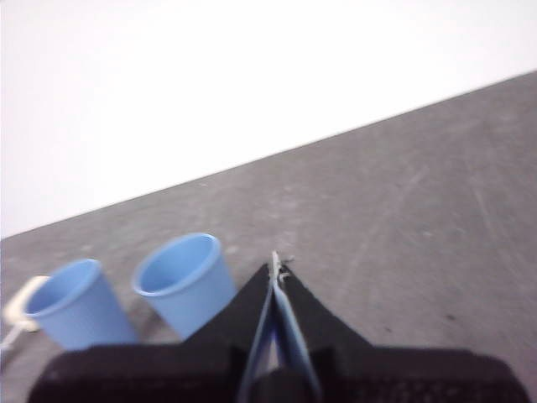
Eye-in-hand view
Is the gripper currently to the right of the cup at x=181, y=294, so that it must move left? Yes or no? Yes
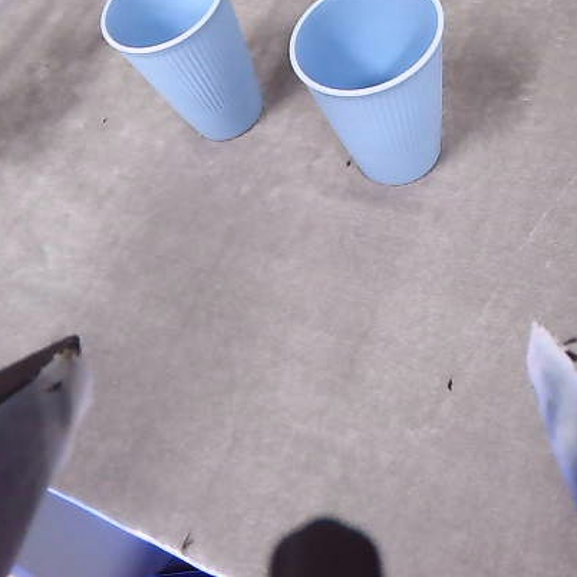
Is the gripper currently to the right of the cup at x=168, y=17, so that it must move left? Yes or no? Yes
